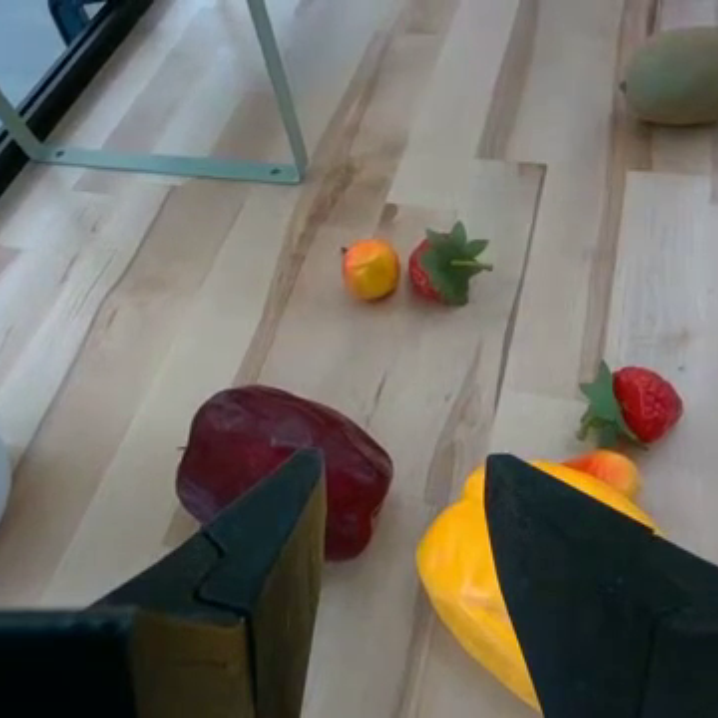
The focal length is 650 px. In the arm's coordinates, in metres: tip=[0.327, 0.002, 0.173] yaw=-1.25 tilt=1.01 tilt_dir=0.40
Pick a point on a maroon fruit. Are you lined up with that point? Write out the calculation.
Maroon fruit: pixel (242, 435)
Where the gripper would land if lowered vertically: (427, 685)
Offset right in the image: about -0.063 m
Offset up in the image: about 0.075 m
Image right, in the arm's axes = (cos(yaw), sin(yaw)) = (cos(-1.25), sin(-1.25)) = (0.315, -0.949)
Image up, in the arm's axes = (-sin(yaw), cos(yaw)) = (0.949, 0.315)
Move = offset right * image right + offset up * image up = -0.063 * (0.315, -0.949) + 0.075 * (0.949, 0.315) = (0.051, 0.083) m
Goal = tip + move = (0.327, 0.002) + (0.051, 0.083) = (0.378, 0.085) m
Length of the move = sqrt(0.051^2 + 0.083^2) = 0.097 m
Lined up (within 0.02 m)? 0.097 >= 0.02, so no
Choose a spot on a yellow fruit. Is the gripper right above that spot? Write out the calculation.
Yellow fruit: pixel (469, 573)
Where the gripper would land if lowered vertically: (427, 685)
Offset right in the image: about 0.015 m
Offset up in the image: about 0.019 m
Image right, in the arm's axes = (cos(yaw), sin(yaw)) = (cos(-1.25), sin(-1.25)) = (0.315, -0.949)
Image up, in the arm's axes = (-sin(yaw), cos(yaw)) = (0.949, 0.315)
Move = offset right * image right + offset up * image up = 0.015 * (0.315, -0.949) + 0.019 * (0.949, 0.315) = (0.023, -0.008) m
Goal = tip + move = (0.327, 0.002) + (0.023, -0.008) = (0.350, -0.006) m
Length of the move = sqrt(0.023^2 + (-0.008)^2) = 0.024 m
Lined up (within 0.02 m)? 0.024 >= 0.02, so no
